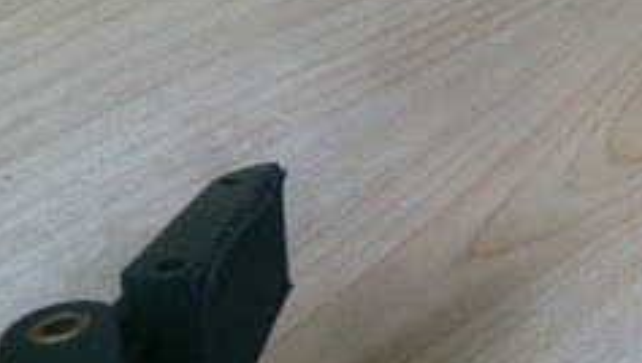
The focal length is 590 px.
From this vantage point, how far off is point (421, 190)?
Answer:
Looks like 13.8 cm.
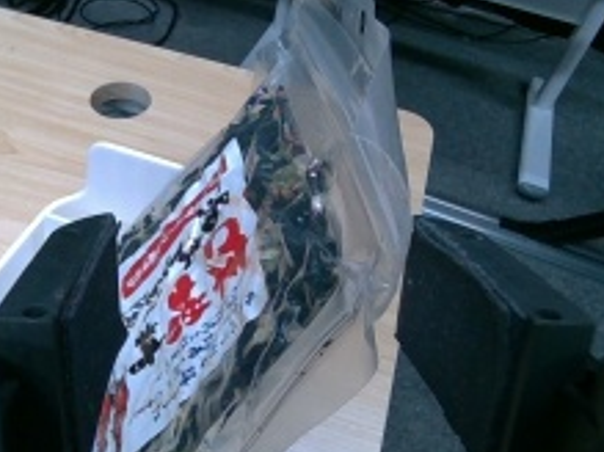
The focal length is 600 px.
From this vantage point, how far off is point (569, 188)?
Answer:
Looks like 152.4 cm.
